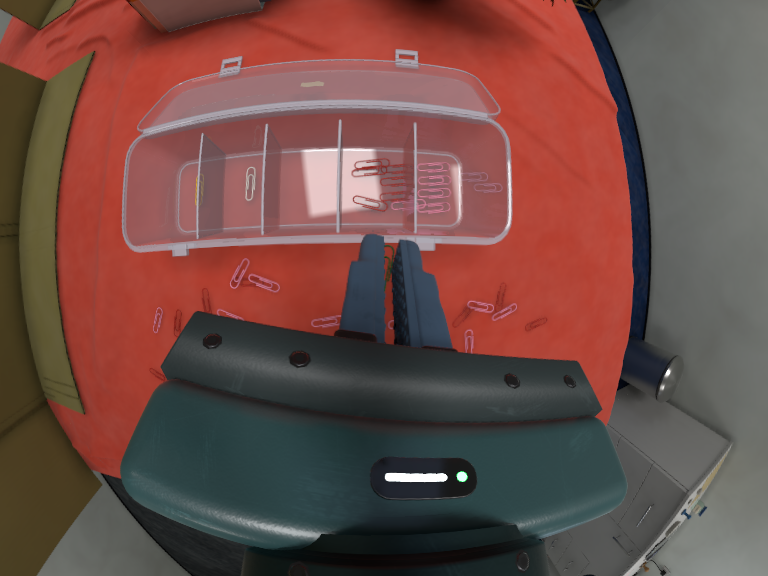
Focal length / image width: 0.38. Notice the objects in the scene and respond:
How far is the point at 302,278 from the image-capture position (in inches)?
8.94

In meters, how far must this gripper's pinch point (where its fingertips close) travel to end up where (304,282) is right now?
0.10

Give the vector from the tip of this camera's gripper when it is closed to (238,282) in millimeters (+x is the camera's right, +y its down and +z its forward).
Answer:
(-122, 13, 68)

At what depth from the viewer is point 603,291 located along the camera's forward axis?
26.4cm

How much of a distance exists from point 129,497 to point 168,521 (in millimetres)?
329

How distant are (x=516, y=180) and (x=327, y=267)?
182 mm

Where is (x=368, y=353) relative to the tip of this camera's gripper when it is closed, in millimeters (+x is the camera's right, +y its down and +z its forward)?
(-6, 33, -87)

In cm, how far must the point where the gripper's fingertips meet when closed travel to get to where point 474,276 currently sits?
11.9

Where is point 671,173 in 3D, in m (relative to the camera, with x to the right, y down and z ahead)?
(1.428, -0.569, 0.857)

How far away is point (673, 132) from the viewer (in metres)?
0.76

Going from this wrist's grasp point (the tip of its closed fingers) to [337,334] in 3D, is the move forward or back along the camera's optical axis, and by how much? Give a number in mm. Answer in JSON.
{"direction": "back", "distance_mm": 72}

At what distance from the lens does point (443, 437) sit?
0.162 ft

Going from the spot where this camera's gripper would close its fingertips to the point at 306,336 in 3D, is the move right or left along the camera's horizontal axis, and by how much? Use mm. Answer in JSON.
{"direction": "left", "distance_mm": 20}

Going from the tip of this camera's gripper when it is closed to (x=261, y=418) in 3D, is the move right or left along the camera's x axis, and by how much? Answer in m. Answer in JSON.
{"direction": "left", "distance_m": 0.024}

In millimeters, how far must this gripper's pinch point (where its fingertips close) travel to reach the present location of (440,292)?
103

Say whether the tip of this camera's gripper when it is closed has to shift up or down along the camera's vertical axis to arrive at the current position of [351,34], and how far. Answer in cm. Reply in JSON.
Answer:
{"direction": "up", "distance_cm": 20.9}

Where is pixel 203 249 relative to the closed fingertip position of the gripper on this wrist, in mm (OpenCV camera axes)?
(-155, -15, 61)

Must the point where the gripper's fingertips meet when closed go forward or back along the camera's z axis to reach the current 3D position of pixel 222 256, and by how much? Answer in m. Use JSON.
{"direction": "forward", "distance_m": 0.064}

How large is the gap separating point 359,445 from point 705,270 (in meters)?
1.68

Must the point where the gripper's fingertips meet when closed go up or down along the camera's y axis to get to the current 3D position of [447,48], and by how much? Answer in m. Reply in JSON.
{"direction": "up", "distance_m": 0.204}
